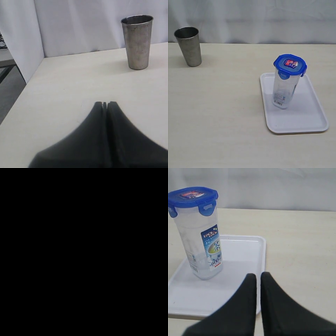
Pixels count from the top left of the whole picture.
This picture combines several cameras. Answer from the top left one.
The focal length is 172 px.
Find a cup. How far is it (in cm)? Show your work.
Pixel: (137, 42)
Edges: (137, 15), (137, 69)
Apparent size = 69 - 15 = 54 px
Physical size ≈ 16.3 cm
Depth = focal length · physical size / apparent size = 172 · 16.3 / 54 = 51.9 cm
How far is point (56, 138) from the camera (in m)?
0.347
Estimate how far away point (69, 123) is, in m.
0.377
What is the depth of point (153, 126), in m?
0.338
